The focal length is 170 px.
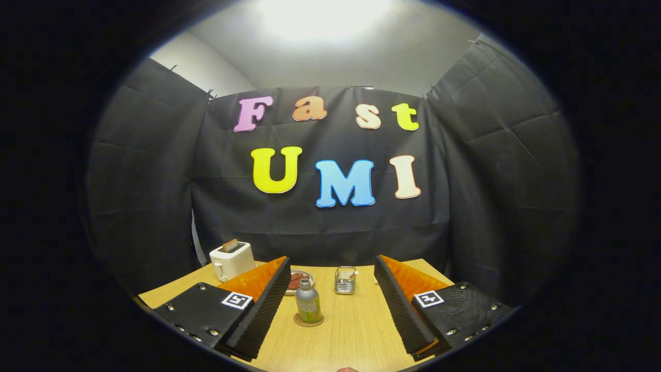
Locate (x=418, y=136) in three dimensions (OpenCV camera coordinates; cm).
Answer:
(51.0, -39.6, 89.5)

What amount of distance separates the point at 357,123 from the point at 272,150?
1.769ft

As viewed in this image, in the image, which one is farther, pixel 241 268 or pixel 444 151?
pixel 444 151

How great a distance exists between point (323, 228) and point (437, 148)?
0.861 meters

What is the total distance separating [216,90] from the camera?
3.655 feet

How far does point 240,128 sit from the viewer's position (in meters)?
0.967

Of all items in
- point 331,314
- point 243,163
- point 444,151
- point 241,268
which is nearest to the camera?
point 331,314

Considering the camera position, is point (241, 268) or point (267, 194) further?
point (267, 194)

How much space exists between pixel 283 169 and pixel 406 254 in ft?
2.965

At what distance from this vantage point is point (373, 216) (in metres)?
0.892

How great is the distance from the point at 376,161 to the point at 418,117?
48.5 cm

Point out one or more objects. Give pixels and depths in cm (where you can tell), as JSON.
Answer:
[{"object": "cup", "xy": [345, 279], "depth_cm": 53.0}, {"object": "coaster", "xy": [298, 320]}]

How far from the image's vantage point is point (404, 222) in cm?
86.1

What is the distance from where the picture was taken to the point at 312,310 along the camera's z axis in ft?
1.007

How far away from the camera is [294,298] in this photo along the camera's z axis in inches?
18.16

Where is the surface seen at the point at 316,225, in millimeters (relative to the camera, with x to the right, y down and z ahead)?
(-100, 202, 899)

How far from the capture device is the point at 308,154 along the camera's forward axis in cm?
93.3

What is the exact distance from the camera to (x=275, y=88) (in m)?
0.977
